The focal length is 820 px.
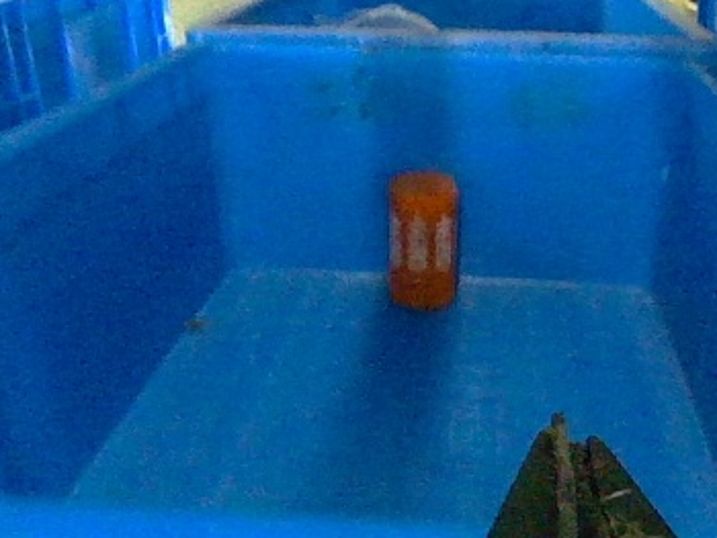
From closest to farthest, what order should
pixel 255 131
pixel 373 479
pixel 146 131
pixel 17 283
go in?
pixel 17 283
pixel 373 479
pixel 146 131
pixel 255 131

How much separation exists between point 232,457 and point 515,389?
15.5cm

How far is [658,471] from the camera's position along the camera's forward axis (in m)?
0.385

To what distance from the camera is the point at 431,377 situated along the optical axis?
468 mm

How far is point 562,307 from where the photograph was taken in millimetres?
524

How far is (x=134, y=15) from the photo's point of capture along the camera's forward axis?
900mm

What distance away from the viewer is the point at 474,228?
0.545 metres

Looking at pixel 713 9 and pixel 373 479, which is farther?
pixel 713 9

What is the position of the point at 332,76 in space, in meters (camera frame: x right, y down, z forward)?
(-0.015, -0.120, 0.518)

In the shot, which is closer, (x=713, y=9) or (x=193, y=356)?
(x=193, y=356)

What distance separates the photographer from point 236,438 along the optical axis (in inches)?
16.83

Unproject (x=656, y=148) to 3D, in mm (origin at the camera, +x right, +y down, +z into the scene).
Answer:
(188, -76, 500)

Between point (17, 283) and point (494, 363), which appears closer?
point (17, 283)

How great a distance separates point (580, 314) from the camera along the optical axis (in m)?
0.518

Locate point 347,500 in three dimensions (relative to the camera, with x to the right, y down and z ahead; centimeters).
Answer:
(-0.4, 10.7, 38.5)

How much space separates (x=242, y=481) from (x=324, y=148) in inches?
8.99

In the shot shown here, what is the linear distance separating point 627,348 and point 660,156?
0.125m

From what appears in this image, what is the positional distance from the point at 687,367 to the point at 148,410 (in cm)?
29.2

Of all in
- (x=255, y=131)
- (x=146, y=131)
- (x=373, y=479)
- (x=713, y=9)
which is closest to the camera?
(x=373, y=479)

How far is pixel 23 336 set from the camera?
1.148ft

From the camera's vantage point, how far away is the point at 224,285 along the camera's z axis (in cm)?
56.6

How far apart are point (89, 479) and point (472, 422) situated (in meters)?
0.187

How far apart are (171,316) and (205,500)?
139mm
